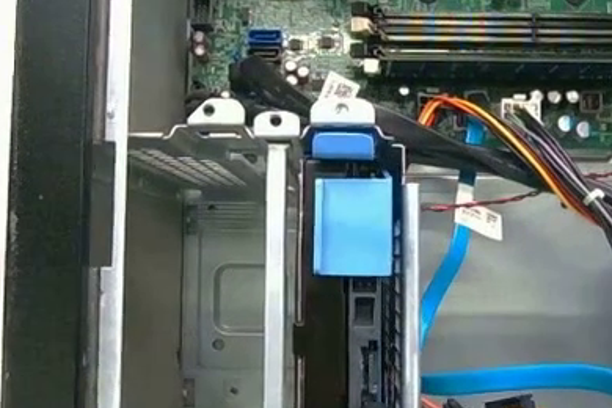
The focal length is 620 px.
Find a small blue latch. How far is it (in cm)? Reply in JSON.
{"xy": [352, 240], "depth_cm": 16.7}
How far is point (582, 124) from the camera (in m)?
0.304
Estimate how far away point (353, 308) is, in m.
0.171
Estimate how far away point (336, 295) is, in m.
0.170
